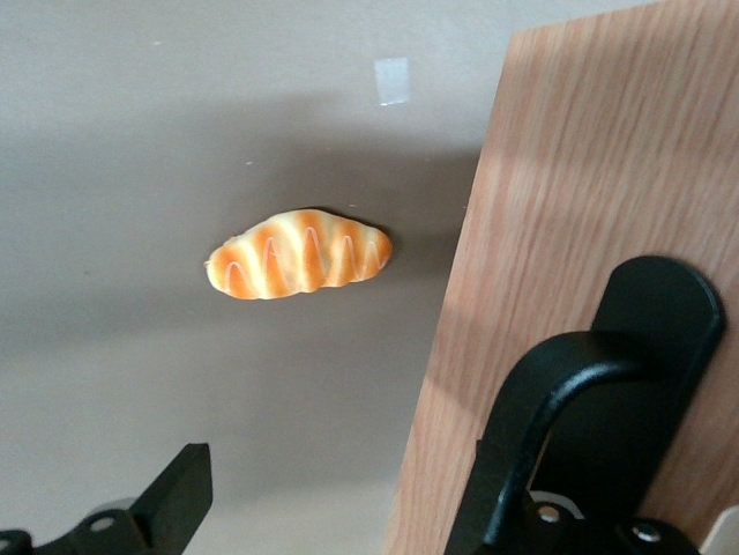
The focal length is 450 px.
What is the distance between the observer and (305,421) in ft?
1.351

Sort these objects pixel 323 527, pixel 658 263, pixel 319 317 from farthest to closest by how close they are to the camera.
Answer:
pixel 323 527 > pixel 319 317 > pixel 658 263

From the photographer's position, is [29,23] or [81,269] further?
[81,269]

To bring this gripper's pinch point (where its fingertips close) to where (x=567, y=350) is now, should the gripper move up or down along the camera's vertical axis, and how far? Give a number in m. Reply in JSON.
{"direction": "up", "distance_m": 0.037}

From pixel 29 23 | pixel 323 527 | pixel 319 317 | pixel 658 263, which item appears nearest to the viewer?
pixel 658 263

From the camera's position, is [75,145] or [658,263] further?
[75,145]

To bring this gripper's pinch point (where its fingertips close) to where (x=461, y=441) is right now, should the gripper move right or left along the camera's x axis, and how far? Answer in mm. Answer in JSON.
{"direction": "right", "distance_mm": 47}

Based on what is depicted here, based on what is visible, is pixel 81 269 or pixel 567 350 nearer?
pixel 567 350

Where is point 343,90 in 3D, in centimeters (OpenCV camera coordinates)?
(-2.1, -13.7, 31.7)

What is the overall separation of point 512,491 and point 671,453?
0.037 metres

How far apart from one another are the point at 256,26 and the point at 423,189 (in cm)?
16.4

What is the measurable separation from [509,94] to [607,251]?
2.99 inches

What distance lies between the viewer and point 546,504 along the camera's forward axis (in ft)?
0.345

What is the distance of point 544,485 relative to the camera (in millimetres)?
128

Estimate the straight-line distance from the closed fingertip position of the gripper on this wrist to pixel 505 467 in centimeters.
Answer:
7.3

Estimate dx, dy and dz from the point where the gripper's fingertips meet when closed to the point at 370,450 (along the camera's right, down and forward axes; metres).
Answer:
(0.009, 0.113, 0.283)

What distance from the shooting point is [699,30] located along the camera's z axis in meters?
0.103

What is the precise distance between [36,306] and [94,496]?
0.178 meters

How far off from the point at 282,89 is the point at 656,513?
11.93 inches

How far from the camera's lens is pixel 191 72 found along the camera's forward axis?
0.287 m

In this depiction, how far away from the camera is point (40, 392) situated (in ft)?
1.097

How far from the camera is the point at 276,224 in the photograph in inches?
12.41

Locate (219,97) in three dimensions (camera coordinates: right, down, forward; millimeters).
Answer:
(-102, -124, 297)

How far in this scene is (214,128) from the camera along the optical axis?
30.3 cm

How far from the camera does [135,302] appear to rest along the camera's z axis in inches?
12.98

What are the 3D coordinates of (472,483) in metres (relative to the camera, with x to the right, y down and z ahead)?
(0.026, 0.052, 0.117)

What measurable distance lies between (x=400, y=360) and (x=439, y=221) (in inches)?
5.24
